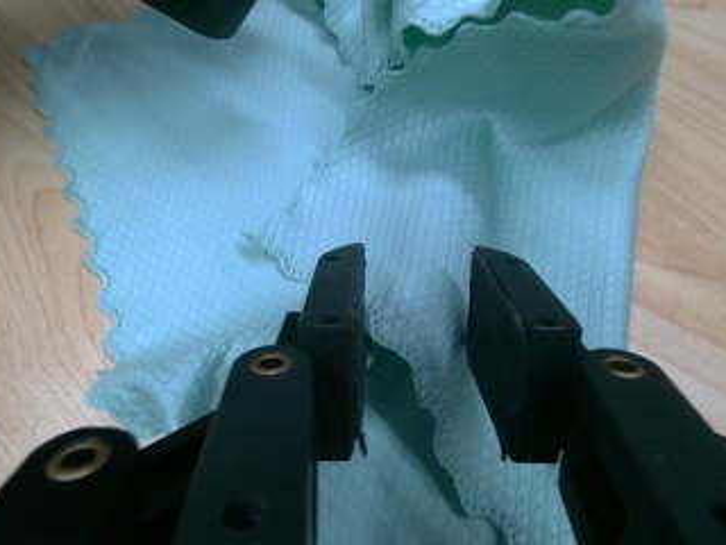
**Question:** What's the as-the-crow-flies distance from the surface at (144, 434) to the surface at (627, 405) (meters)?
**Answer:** roughly 0.089 meters

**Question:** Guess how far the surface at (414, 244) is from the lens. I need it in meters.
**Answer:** It's about 0.115 meters away.

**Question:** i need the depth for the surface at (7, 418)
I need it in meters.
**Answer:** The camera is 0.120 meters from the surface at (7, 418).

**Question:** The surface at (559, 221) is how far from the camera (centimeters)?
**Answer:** About 12.7 centimeters.

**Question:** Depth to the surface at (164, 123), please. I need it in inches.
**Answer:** 6.4 inches from the camera.

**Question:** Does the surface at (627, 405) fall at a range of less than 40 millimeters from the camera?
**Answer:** No.

